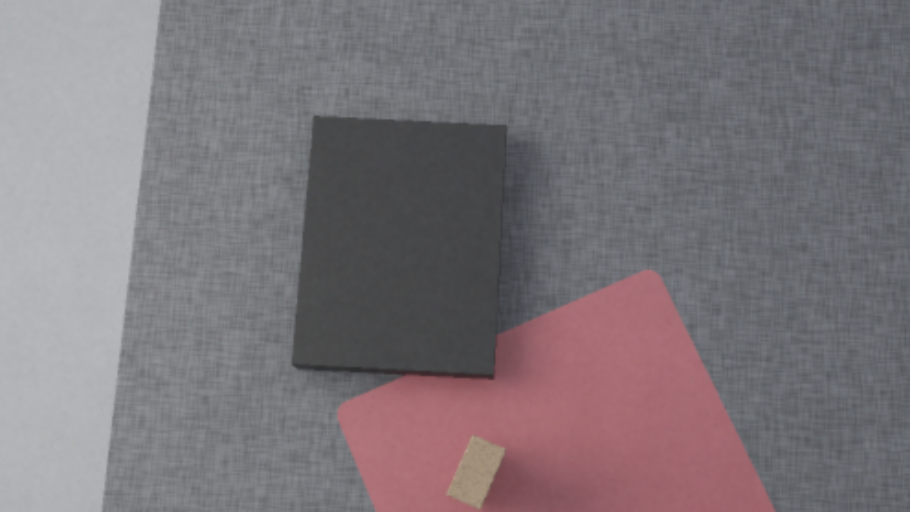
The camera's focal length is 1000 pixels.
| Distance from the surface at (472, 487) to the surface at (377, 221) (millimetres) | 266 |
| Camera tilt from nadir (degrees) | 14 |
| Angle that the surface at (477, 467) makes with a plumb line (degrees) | 90 |
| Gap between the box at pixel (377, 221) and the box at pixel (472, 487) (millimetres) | 58 |
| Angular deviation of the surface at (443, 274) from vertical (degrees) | 90 |
